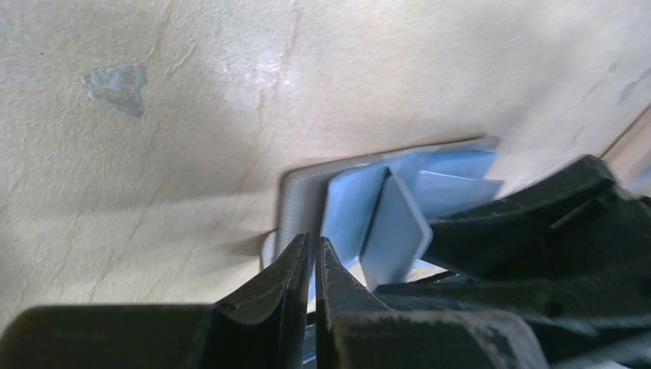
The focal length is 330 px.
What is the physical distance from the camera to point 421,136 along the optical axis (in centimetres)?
19.4

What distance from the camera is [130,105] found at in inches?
4.11

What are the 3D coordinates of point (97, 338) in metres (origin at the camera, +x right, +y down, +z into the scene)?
(-0.022, 0.014, 0.031)

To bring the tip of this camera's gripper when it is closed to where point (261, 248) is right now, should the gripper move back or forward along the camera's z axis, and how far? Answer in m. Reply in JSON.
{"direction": "forward", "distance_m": 0.038}

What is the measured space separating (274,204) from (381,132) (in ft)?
0.222

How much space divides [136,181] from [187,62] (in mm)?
49

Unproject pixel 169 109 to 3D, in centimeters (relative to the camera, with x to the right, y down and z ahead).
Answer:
(-5.5, -2.6, 11.1)

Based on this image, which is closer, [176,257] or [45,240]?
[45,240]

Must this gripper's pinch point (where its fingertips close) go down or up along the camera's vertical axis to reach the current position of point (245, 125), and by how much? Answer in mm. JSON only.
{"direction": "up", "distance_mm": 49}

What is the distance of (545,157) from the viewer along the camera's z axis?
321 mm

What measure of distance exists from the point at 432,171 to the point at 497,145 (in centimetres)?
8.1

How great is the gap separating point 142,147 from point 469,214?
16.5 cm

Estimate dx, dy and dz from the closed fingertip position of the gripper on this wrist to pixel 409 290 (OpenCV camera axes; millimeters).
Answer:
(47, 27, 16)

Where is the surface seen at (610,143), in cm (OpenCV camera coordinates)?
(34.3, -5.4, 40.0)

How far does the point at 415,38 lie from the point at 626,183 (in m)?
0.611

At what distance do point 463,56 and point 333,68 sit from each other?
0.253 feet

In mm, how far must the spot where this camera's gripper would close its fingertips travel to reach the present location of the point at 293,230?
38

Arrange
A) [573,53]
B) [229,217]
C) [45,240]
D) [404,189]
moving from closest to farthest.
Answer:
1. [45,240]
2. [229,217]
3. [404,189]
4. [573,53]

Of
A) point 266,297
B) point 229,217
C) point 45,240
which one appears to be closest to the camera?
point 266,297

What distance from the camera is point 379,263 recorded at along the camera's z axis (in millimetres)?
201

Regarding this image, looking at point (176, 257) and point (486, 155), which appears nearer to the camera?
point (176, 257)

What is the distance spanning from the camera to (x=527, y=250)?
0.631ft

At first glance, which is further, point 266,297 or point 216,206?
point 216,206

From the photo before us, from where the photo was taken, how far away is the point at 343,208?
0.598 ft

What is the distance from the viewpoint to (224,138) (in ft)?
0.425

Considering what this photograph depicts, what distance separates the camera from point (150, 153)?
0.118 m

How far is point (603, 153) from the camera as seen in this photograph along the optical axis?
41.4 cm
